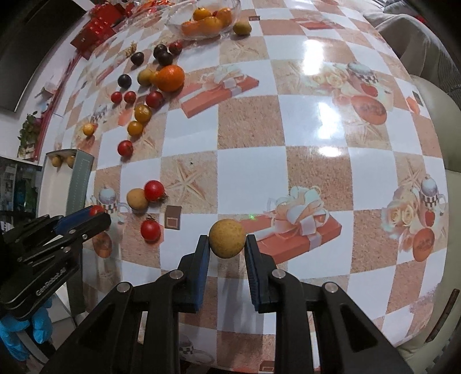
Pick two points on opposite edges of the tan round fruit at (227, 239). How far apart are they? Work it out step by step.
Actual size ≈ 2.6 cm
Opposite edges: (218, 220), (235, 255)
Apparent size = √((235 − 218)² + (255 − 220)²) = 39 px
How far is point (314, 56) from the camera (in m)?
0.16
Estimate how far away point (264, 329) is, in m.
0.14
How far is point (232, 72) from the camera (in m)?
0.18
